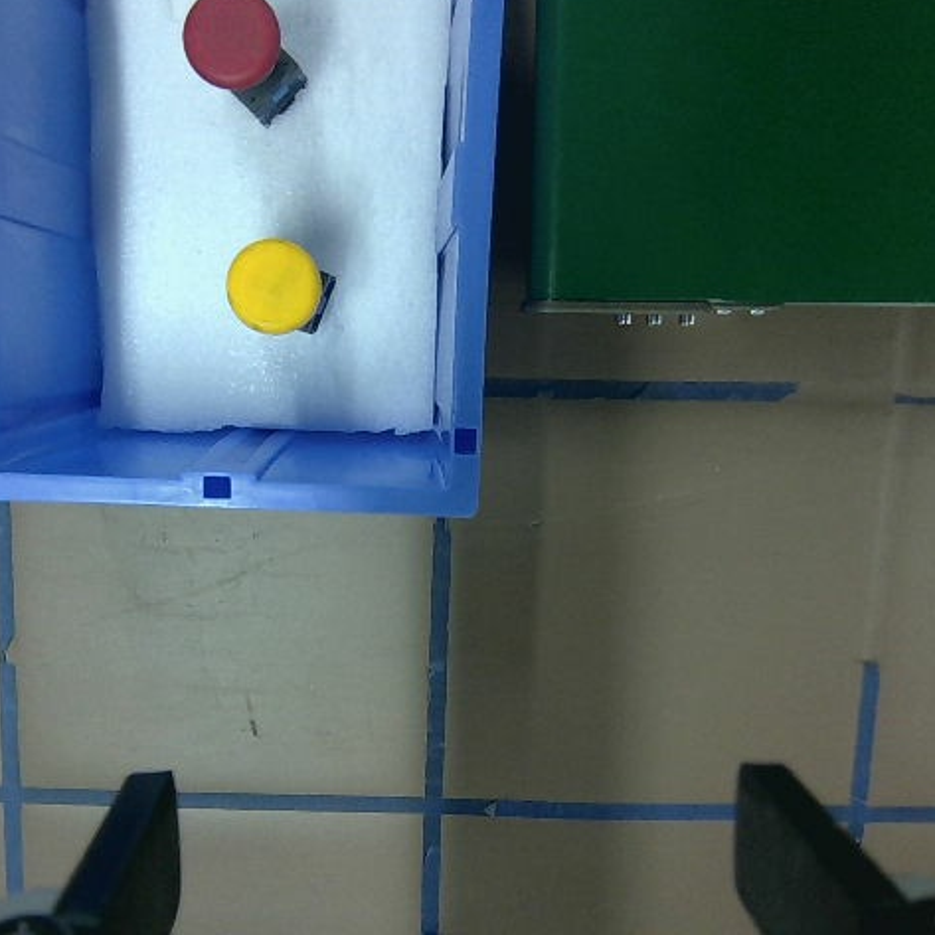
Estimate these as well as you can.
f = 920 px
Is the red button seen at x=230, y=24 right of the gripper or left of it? I'm going with left.
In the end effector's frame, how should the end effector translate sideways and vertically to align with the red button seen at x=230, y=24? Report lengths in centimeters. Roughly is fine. Go 7 centimeters left and 21 centimeters up.
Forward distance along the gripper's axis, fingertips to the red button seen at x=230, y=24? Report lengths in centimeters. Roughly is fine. Around 22 centimeters forward.
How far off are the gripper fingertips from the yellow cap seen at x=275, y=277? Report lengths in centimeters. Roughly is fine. It's 25 centimeters.
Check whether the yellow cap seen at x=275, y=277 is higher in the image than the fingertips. Yes.
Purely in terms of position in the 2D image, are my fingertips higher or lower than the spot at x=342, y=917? The fingertips are higher in the 2D image.
